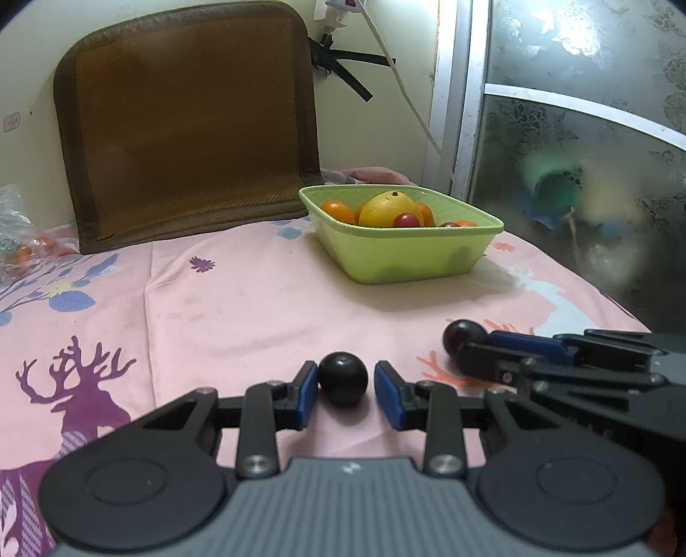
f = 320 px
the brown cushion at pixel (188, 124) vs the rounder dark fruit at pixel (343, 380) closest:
The rounder dark fruit
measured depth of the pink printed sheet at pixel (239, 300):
23.3cm
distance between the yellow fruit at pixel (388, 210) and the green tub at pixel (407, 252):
6.5cm
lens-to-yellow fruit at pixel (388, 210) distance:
29.3cm
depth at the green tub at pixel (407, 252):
24.8cm
